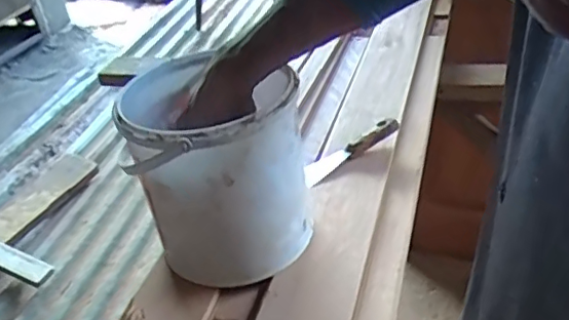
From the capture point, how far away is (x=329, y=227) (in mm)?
675

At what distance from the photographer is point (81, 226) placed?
73.79 inches

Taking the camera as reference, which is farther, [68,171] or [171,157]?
[68,171]

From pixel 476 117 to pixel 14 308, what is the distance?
1.266 metres

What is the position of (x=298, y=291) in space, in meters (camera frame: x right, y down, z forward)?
(0.014, 0.134, 0.598)

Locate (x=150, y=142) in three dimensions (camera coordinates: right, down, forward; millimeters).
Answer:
(-121, -16, 530)

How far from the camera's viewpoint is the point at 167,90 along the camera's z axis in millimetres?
644

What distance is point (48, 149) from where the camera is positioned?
7.586ft

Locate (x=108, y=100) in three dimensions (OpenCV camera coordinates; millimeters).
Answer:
(-837, -285, 2787)

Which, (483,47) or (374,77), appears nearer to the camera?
(374,77)

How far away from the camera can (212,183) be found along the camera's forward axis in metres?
0.547

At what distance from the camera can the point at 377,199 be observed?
70.5 centimetres

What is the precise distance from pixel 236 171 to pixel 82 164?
5.883ft

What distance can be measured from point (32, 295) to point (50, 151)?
835 mm

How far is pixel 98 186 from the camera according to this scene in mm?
2098

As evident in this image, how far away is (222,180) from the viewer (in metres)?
0.548

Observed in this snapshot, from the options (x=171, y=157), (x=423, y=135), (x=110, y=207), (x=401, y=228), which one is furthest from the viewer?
(x=110, y=207)

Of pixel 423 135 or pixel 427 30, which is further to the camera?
pixel 427 30

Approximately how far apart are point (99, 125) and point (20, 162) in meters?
0.418

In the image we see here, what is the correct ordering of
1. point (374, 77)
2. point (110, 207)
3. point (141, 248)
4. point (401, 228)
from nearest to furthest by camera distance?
point (401, 228) → point (374, 77) → point (141, 248) → point (110, 207)

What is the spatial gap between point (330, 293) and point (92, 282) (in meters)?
1.235

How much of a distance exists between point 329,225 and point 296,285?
0.099 m

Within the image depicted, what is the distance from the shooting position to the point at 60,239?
1811mm
